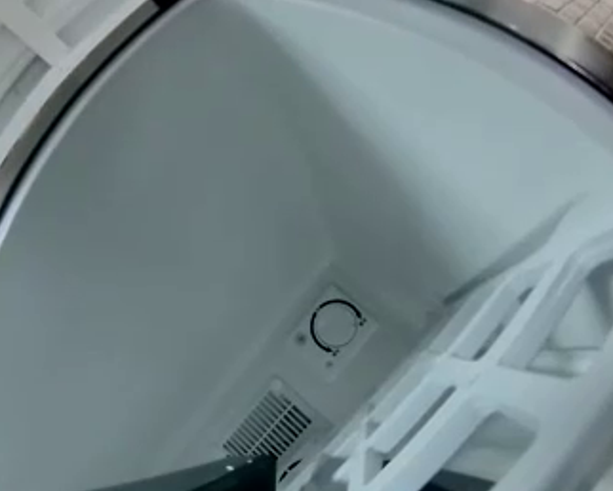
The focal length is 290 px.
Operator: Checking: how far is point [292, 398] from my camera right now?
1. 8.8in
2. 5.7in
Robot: 1. 8.8in
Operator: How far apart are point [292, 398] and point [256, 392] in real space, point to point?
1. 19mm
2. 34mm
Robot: 2. 34mm
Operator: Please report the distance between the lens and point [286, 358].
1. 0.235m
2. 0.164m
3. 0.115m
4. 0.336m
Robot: 1. 0.235m
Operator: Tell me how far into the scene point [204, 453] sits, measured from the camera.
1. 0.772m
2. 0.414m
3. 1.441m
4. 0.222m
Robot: 4. 0.222m
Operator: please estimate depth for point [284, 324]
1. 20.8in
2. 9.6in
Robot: 2. 9.6in
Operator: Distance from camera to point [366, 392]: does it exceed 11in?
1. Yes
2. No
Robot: 2. No
